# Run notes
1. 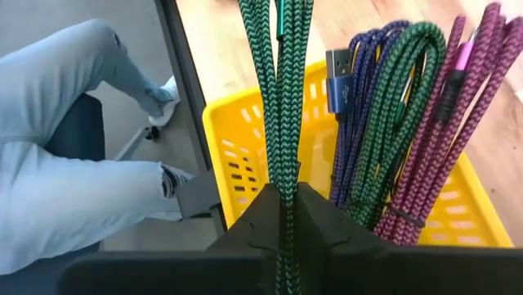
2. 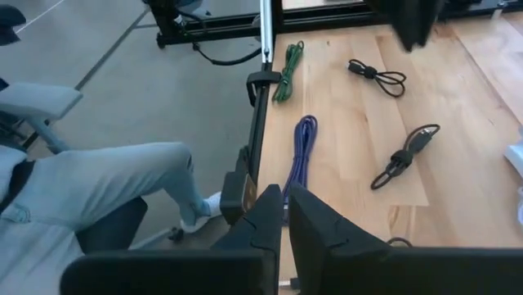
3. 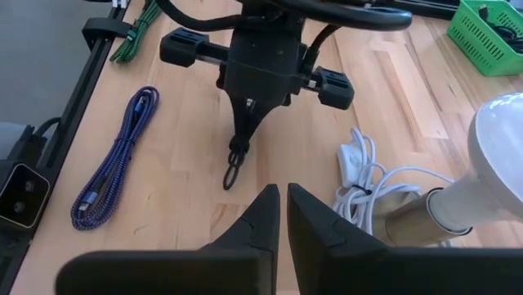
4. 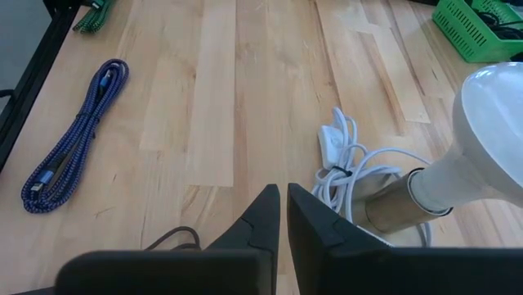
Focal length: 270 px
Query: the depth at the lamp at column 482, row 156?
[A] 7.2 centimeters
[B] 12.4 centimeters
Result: B
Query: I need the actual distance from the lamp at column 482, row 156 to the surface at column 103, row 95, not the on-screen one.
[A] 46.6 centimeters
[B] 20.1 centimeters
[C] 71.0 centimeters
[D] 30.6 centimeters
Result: D
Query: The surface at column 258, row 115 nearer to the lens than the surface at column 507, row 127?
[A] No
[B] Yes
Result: A
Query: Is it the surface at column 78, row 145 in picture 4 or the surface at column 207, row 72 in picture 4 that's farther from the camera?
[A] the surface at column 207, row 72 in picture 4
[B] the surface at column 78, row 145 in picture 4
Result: A
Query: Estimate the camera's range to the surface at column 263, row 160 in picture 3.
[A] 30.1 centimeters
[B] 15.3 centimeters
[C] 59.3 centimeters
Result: A
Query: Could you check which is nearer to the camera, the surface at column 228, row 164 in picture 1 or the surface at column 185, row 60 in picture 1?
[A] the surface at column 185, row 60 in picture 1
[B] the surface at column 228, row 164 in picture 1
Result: B
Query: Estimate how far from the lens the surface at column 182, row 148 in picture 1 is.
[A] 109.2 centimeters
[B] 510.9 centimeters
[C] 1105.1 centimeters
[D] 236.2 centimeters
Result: A
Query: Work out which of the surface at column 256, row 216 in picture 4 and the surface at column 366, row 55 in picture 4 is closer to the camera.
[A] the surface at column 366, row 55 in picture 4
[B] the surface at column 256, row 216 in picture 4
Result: B
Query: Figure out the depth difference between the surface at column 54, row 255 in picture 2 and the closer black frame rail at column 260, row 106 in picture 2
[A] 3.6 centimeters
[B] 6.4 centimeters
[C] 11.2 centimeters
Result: C
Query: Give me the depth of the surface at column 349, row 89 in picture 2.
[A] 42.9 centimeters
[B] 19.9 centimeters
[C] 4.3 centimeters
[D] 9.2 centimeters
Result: A
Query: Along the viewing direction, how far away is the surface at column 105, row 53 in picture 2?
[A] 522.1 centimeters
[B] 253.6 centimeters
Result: B
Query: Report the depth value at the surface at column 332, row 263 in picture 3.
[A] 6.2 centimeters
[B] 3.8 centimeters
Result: A
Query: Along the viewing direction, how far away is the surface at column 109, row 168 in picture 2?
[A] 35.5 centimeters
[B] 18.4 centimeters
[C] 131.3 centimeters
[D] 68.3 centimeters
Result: D
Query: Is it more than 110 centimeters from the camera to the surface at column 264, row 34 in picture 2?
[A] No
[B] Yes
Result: A
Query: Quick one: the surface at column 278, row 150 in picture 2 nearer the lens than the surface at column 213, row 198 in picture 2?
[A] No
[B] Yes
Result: B
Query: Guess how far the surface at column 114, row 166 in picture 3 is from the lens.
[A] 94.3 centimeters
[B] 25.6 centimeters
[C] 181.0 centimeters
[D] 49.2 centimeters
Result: B
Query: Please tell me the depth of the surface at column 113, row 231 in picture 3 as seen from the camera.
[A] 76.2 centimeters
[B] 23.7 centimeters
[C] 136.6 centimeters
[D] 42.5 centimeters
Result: B
